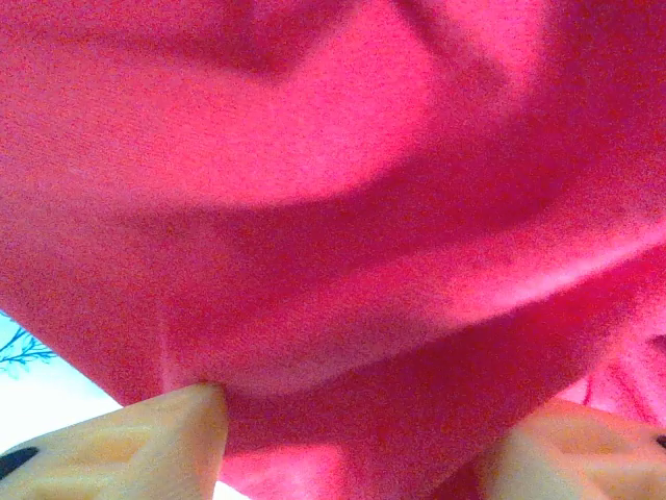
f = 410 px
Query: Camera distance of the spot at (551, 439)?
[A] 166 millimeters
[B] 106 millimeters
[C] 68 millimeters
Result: [C] 68 millimeters
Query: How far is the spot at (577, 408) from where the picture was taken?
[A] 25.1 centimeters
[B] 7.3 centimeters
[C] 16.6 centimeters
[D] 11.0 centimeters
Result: [B] 7.3 centimeters
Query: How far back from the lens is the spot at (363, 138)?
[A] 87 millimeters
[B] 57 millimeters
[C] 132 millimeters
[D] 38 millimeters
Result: [A] 87 millimeters
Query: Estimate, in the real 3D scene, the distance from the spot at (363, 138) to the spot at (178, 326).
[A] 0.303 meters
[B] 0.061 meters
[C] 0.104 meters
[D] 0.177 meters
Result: [B] 0.061 meters
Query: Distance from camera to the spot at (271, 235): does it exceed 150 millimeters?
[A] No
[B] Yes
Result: [A] No
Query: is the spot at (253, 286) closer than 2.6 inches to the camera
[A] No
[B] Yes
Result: [A] No
